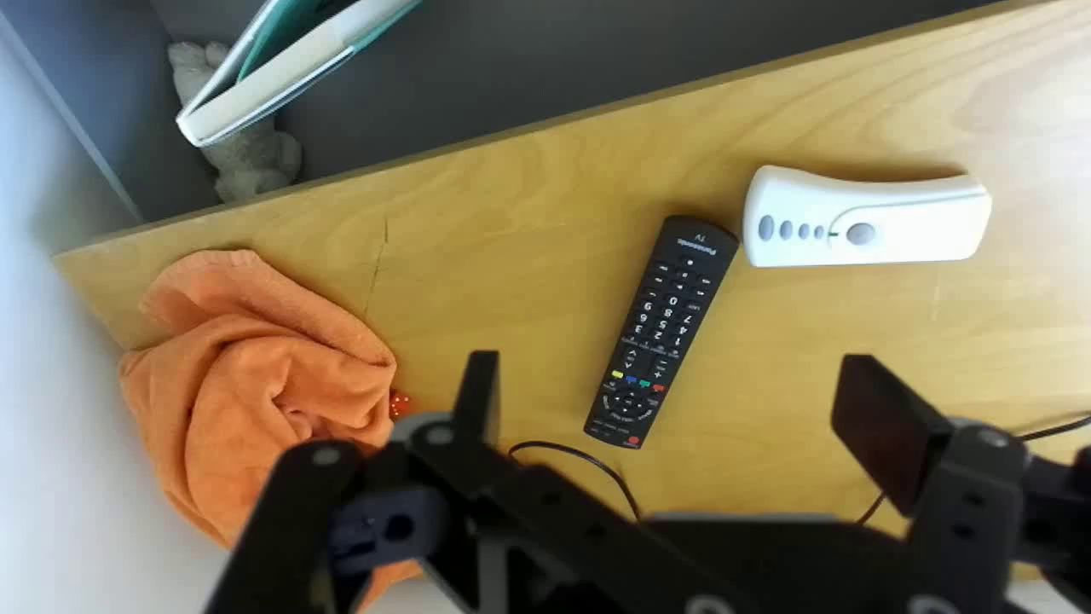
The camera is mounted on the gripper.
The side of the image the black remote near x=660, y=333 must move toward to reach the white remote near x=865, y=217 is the right.
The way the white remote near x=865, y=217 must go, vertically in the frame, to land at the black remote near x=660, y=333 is down.
